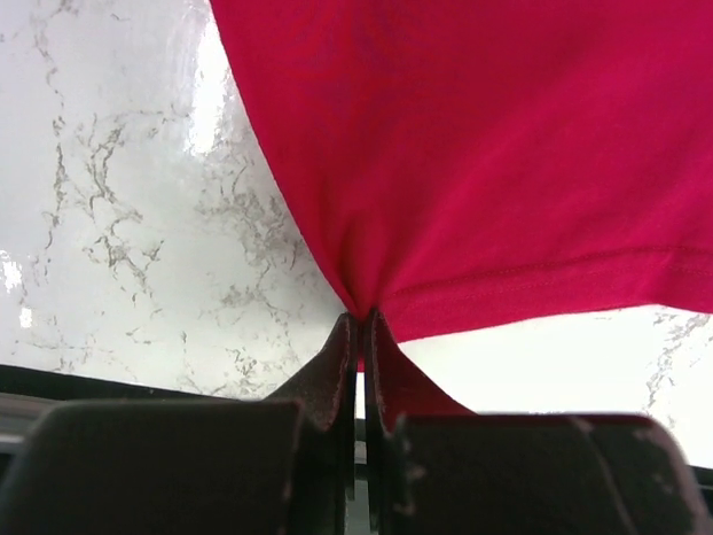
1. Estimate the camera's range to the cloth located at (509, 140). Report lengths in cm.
12.3
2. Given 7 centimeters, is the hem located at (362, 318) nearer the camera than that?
No.
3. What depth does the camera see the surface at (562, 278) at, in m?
0.149
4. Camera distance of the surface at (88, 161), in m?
0.119
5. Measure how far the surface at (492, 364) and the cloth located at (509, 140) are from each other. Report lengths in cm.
8.9
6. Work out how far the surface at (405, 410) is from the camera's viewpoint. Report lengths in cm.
7.3
